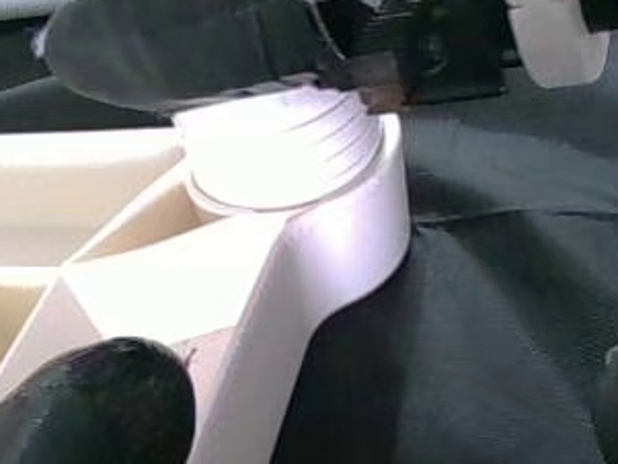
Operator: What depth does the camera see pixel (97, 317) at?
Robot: 7.5 inches.
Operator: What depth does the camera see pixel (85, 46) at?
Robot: 6.4 inches.
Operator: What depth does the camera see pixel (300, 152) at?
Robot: 7.0 inches.
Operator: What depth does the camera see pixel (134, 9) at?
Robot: 6.1 inches.
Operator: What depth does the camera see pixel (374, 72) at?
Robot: 5.7 inches.
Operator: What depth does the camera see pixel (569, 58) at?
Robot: 5.6 inches.
